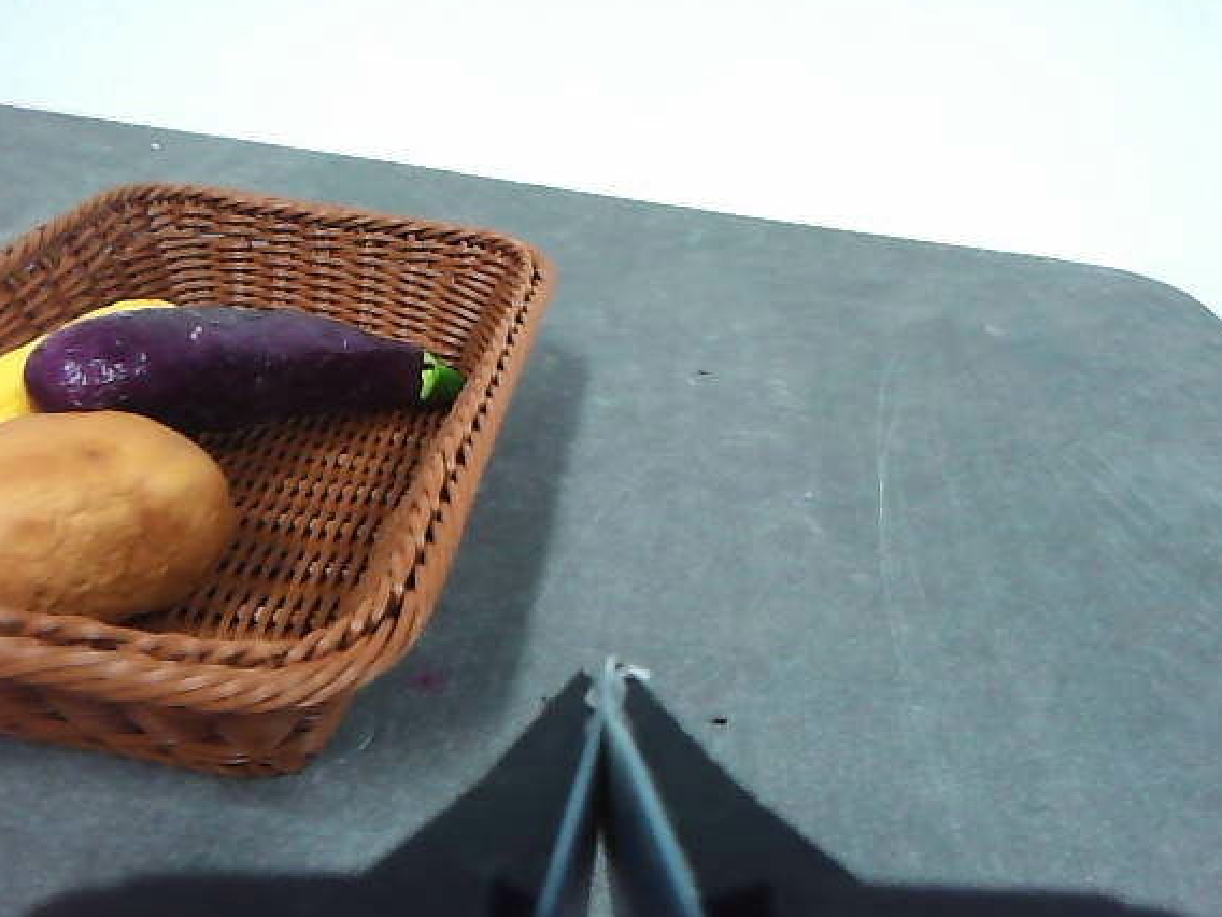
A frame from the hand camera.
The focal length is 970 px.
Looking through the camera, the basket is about 197 millimetres away.
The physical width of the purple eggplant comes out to 37 millimetres.
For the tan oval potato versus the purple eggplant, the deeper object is the purple eggplant.
